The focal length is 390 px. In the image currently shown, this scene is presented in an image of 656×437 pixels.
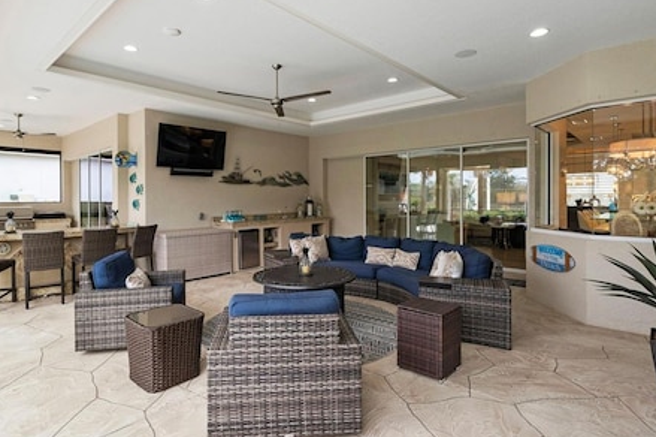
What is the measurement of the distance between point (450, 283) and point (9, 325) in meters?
4.74

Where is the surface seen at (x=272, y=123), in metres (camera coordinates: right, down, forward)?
(-1.09, -1.86, 7.39)

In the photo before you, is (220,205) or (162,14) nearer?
(162,14)

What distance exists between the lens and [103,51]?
4.29 m

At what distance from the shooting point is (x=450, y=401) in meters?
2.76

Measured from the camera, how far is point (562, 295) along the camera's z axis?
4812 millimetres

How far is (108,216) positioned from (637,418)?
8026mm

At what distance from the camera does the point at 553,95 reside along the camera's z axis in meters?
4.81

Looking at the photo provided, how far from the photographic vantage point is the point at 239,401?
7.44 feet

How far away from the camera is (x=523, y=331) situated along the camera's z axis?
13.7 ft

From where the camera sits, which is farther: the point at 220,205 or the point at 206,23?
the point at 220,205

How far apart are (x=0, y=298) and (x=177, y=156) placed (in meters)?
3.12

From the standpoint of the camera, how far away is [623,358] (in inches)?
140

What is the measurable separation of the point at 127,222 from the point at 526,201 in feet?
21.9

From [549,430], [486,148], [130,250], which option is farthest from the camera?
[486,148]

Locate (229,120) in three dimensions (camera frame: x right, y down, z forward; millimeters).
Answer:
(-1868, -1851, 7103)

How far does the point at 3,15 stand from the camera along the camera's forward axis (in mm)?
3088

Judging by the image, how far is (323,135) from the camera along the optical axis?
350 inches

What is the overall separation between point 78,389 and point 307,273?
226 centimetres

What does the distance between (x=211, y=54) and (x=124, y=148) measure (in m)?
3.08

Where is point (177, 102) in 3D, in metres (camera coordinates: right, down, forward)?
(-2.33, -1.79, 5.76)

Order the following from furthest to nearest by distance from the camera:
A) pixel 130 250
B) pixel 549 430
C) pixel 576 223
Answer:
pixel 130 250 > pixel 576 223 > pixel 549 430

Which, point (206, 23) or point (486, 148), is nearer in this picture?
point (206, 23)
